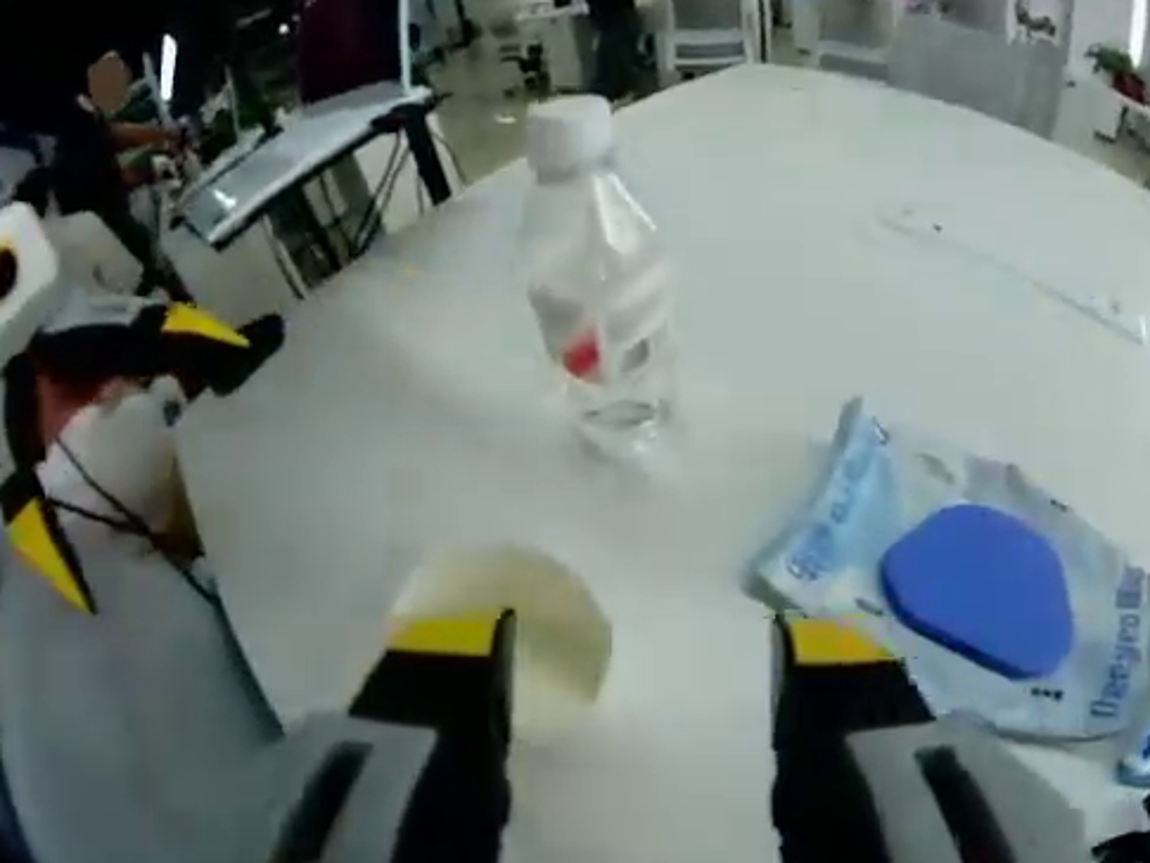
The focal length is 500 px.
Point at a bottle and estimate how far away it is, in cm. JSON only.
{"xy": [596, 261], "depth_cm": 17.7}
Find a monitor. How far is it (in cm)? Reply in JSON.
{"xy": [354, 17], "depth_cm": 36.7}
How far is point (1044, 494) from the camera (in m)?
0.193
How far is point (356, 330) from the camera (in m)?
0.386
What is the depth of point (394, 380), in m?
0.335
